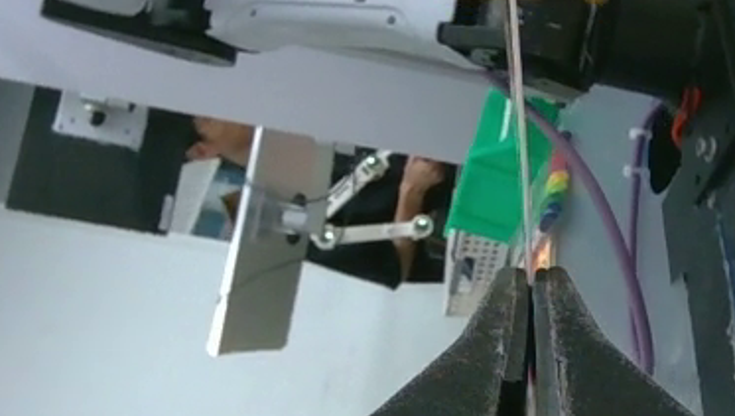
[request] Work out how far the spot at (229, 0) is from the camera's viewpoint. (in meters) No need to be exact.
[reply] 0.6 metres
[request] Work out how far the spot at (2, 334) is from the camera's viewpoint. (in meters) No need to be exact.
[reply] 3.2 metres
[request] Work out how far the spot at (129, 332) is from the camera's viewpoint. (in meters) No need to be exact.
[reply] 3.2 metres
